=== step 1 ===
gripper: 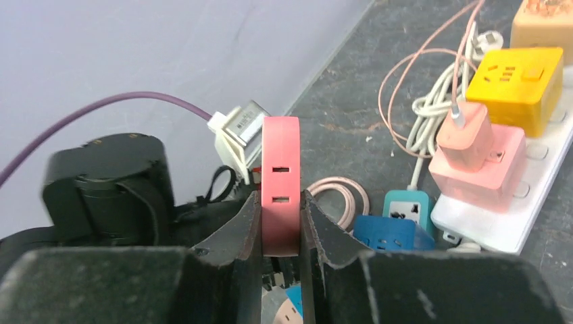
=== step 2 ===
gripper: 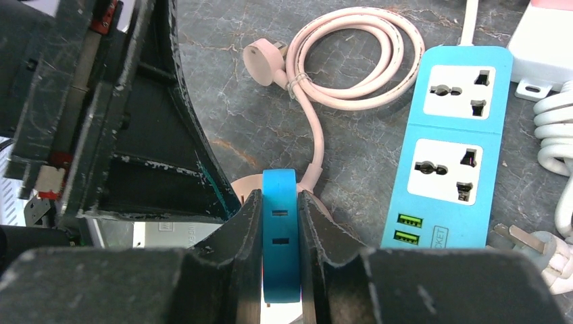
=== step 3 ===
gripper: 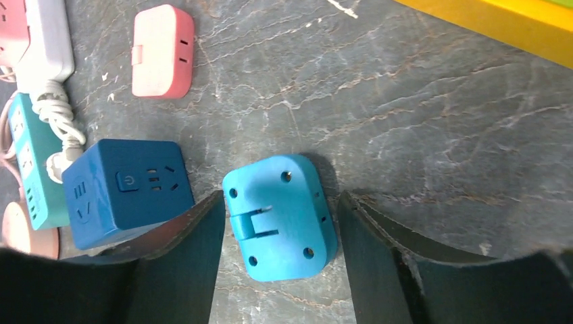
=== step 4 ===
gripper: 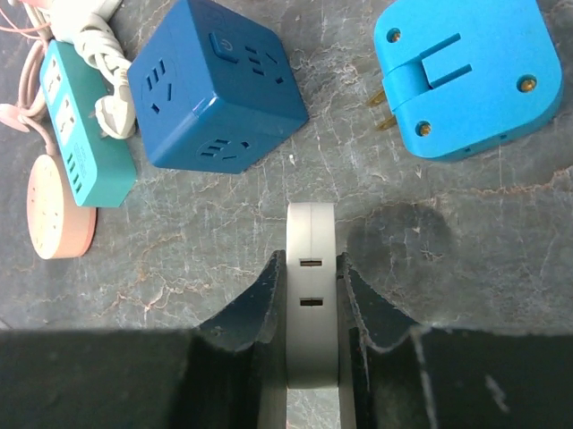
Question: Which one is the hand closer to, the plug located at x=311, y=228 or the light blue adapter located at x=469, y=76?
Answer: It's the plug that's closer.

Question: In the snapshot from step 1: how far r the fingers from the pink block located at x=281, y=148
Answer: Estimated at 0.035 metres.

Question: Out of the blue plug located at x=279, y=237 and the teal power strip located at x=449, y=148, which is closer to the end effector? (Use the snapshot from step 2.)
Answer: The blue plug is nearest.

